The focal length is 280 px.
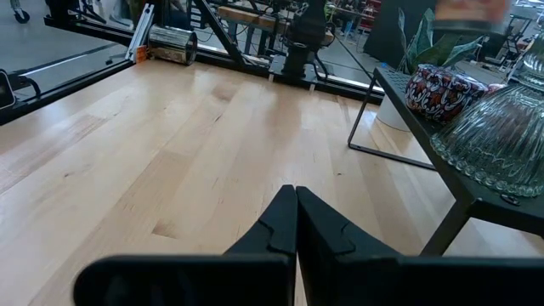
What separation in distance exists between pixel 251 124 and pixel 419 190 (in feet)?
0.923

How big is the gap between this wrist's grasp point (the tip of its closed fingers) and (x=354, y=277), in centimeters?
5.9

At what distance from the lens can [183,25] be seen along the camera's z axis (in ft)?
2.353

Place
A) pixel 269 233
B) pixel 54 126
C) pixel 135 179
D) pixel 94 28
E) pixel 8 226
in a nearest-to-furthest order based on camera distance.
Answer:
pixel 269 233, pixel 8 226, pixel 135 179, pixel 54 126, pixel 94 28

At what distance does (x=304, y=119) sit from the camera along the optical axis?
20.91 inches

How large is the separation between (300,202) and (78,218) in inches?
9.51

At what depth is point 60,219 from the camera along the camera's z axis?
23.7 cm

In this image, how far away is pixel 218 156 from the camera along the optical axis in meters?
0.366

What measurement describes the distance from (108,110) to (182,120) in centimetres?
10.4

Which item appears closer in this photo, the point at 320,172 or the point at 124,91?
the point at 320,172

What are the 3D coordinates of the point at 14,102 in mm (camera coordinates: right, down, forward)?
(-323, -65, 343)

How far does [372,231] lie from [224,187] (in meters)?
0.176

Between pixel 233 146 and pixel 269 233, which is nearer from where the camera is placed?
pixel 269 233

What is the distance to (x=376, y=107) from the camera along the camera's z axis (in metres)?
0.687

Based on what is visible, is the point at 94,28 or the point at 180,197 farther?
the point at 94,28

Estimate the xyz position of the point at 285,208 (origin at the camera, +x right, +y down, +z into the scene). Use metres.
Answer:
(0.004, 0.016, 0.083)

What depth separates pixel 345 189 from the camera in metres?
0.371

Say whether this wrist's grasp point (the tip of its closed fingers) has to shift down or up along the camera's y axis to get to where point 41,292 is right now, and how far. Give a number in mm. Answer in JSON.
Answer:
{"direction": "down", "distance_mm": 77}

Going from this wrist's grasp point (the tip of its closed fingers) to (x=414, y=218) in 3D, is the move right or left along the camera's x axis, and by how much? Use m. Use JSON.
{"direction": "right", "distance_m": 0.171}

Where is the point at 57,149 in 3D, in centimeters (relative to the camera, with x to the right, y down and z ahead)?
(-24.4, -0.6, 30.9)

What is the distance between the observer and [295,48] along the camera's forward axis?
0.671m

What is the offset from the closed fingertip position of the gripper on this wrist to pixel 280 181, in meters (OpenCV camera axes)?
(0.000, 0.016, 0.244)

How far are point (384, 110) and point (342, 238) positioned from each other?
609 mm

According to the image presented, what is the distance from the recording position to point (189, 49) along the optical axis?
2.106 feet

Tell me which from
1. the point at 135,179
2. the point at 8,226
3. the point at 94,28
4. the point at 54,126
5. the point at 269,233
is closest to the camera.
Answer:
the point at 269,233

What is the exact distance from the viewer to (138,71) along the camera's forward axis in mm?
544

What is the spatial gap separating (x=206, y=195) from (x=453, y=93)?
275 millimetres
